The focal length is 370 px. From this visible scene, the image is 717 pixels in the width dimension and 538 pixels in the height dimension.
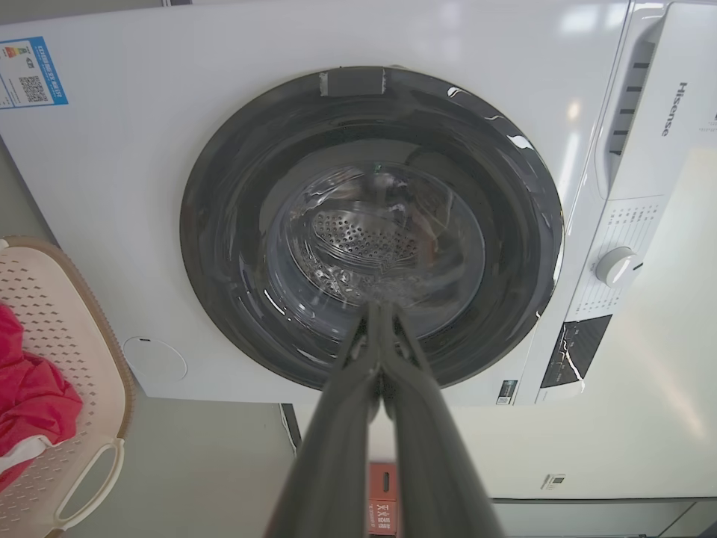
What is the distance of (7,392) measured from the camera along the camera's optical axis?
41.8 centimetres

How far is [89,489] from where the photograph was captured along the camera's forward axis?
438 millimetres

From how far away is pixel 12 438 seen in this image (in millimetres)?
396

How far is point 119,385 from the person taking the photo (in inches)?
19.89

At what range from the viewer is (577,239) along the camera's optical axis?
0.44 m

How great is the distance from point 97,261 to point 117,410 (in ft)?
0.69

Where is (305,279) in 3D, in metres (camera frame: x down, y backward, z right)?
(0.015, -0.543, -0.078)

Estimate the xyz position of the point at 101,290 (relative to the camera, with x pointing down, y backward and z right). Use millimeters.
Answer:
(32, -574, -390)

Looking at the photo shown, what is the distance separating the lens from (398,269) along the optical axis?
527 mm

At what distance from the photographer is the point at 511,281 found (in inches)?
18.23

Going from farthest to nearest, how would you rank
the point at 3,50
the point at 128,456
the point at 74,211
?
the point at 128,456 > the point at 74,211 > the point at 3,50

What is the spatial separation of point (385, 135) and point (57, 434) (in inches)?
20.22

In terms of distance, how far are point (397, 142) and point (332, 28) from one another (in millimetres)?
125

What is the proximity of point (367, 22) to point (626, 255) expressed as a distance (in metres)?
0.41

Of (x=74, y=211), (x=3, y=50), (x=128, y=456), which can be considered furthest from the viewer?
(x=128, y=456)

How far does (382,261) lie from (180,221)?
0.27 meters

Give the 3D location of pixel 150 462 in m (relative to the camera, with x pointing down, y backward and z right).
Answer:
(0.383, -0.746, -0.411)

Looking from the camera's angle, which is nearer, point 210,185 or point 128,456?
point 210,185

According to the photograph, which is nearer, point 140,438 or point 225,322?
point 225,322

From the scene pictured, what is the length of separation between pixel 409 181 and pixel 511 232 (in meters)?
0.14

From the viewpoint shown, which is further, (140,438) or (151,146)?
(140,438)

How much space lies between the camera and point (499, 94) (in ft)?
1.16

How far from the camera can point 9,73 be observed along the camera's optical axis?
40.2 cm
